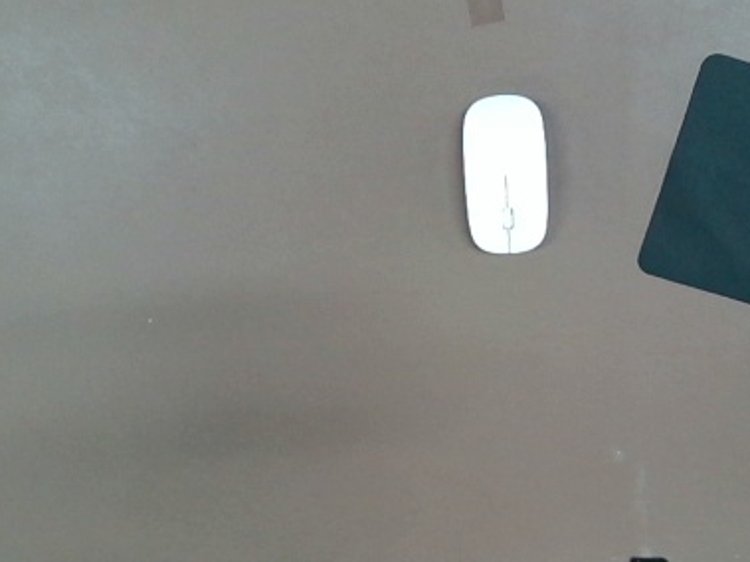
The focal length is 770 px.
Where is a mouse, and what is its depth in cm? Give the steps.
Position in the image: (507, 149)
Edge pixels: (501, 96), (509, 252)
Apparent size = √((509 − 501)² + (252 − 96)²) = 156 px
Real size ≈ 11.1 cm
Distance = focal length × real size ÷ apparent size = 770 × 11.1 ÷ 156 = 54.8 cm
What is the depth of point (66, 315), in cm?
59.8
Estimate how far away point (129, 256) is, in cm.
58.7
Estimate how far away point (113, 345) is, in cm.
60.0
